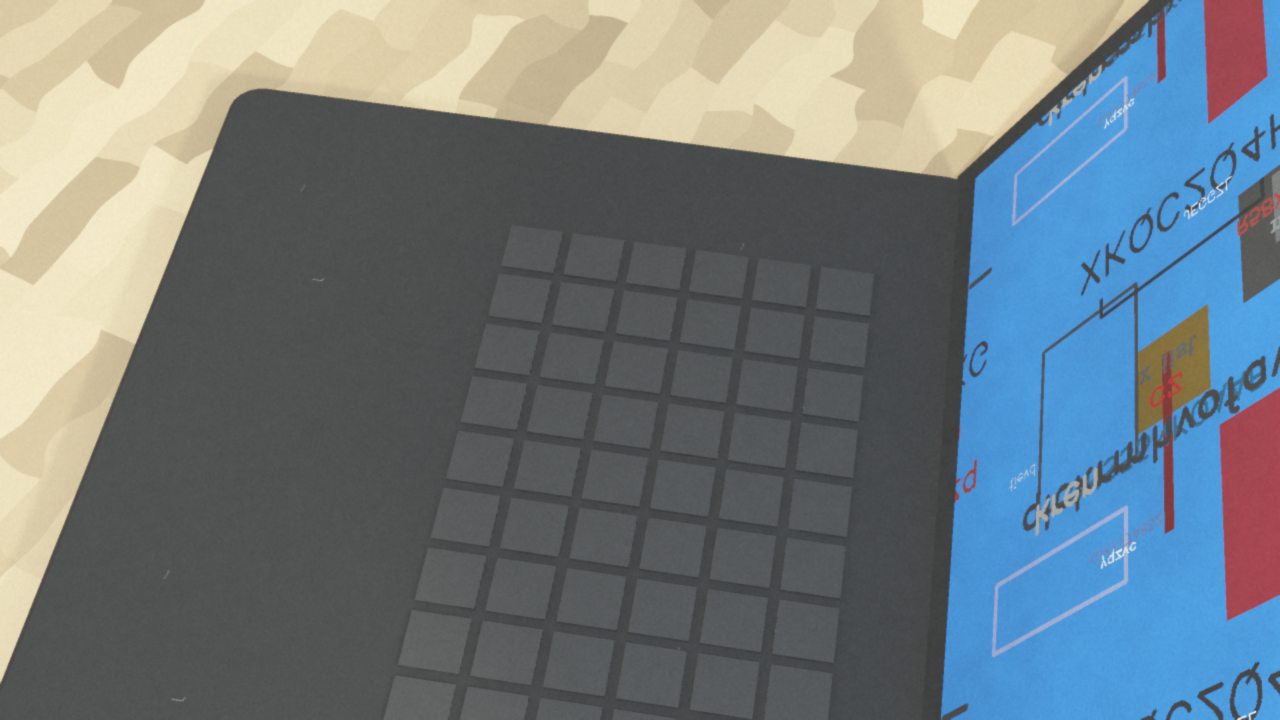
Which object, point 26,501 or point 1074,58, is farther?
point 1074,58

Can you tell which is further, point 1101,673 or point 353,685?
point 353,685

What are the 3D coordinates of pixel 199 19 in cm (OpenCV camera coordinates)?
(-15.1, -11.7, 61.4)

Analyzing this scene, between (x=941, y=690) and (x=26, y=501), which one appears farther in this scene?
(x=26, y=501)

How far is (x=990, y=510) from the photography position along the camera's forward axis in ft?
1.523

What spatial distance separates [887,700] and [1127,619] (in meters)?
0.085

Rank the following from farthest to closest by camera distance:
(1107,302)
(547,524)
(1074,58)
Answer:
(1074,58), (547,524), (1107,302)

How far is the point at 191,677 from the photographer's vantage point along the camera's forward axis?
459 millimetres

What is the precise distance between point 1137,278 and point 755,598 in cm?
12.8

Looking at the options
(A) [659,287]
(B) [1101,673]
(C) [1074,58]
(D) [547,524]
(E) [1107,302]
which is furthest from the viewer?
(C) [1074,58]

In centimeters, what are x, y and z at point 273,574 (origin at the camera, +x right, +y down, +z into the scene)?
(-9.8, 5.7, 47.6)

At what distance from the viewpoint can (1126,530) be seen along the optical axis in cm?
40.6

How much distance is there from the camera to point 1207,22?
0.461 meters

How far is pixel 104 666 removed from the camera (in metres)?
0.460

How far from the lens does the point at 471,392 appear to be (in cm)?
51.0

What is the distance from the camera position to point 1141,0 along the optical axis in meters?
0.628

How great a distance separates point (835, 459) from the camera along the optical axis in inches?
19.66

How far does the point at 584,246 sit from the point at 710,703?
0.503ft

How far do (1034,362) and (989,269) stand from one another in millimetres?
52

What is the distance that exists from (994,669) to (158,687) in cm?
21.0

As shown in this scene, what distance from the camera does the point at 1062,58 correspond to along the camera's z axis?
610mm

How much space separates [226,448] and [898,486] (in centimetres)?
18.7

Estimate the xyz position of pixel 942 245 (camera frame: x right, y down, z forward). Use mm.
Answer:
(92, -35, 546)
